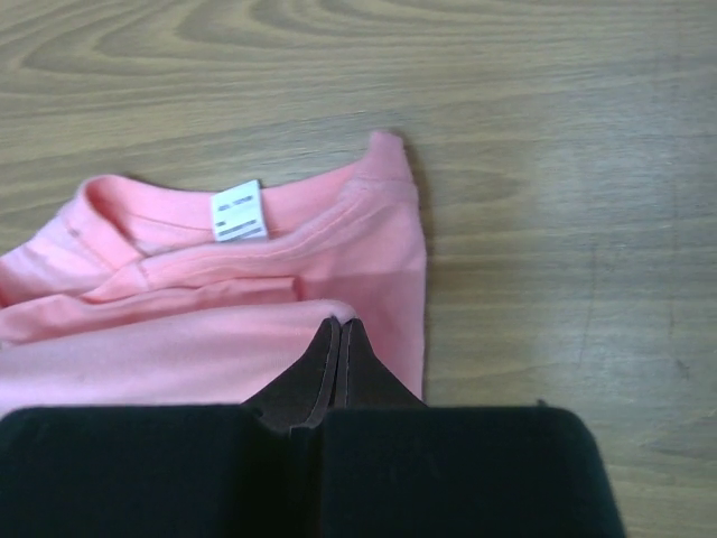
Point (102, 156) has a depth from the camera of 21 cm.
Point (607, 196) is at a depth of 16 cm.
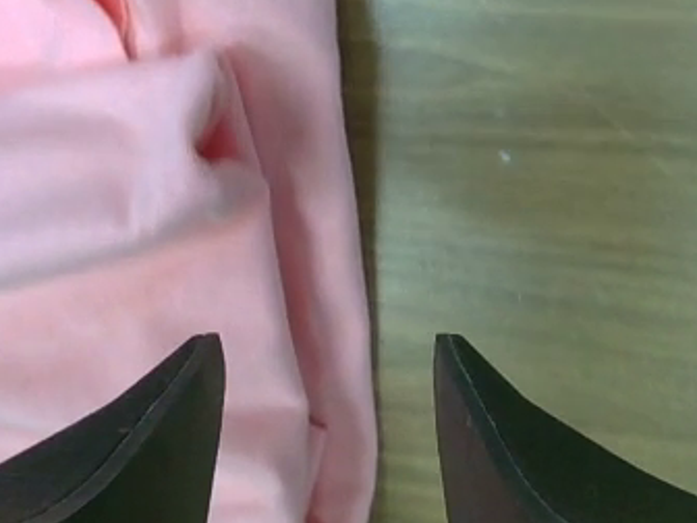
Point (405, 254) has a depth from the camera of 20 cm.
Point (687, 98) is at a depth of 17 cm.
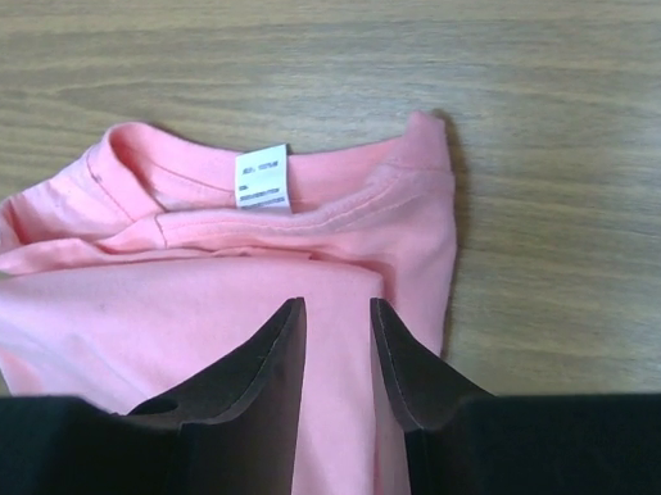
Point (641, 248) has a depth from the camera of 16 cm.
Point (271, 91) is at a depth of 20 cm.
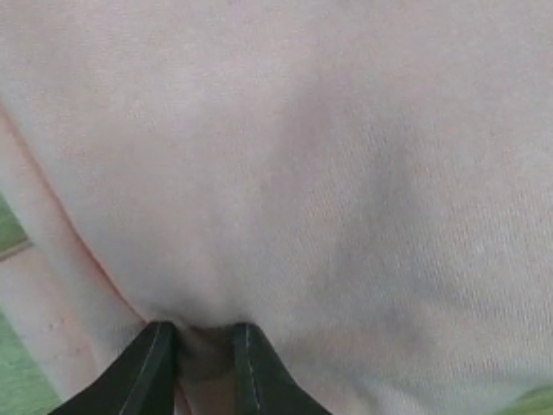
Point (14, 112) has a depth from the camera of 14 cm.
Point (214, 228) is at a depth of 15 cm.
